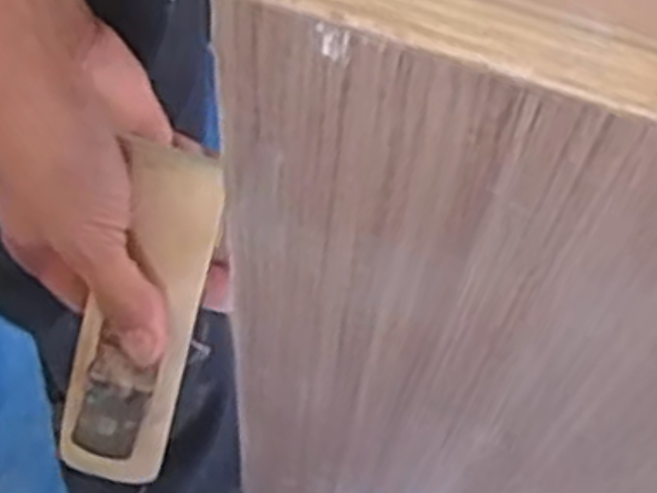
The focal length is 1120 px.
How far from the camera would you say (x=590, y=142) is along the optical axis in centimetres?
21.5

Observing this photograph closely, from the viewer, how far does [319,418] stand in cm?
39.8

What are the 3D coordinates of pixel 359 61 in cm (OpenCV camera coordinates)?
(0.6, -3.6, 21.7)

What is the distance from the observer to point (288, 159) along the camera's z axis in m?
0.258

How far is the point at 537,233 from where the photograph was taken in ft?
0.818

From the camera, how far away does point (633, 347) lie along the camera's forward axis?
274 mm

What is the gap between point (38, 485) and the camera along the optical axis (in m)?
1.014

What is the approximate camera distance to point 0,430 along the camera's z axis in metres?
1.041

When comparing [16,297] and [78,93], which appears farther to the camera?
[16,297]

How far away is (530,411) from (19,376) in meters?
0.827

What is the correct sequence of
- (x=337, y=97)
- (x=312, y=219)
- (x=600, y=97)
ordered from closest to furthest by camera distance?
(x=600, y=97) → (x=337, y=97) → (x=312, y=219)

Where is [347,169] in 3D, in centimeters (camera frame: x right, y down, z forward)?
(0.4, -1.7, 25.4)

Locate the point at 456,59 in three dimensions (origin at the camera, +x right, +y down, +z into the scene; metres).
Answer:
(0.024, -0.035, 0.210)

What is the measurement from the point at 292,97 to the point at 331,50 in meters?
0.022

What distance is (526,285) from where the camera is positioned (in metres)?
0.269

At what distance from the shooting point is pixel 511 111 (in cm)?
21.6

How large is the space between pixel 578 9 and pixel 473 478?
8.40 inches

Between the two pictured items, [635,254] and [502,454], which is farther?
[502,454]

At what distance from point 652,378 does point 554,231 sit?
61mm

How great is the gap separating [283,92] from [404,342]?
10.8 centimetres

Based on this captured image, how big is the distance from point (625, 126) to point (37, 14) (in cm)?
27.6

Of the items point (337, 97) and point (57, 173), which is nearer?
point (337, 97)

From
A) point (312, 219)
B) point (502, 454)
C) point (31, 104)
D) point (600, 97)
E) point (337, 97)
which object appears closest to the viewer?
point (600, 97)
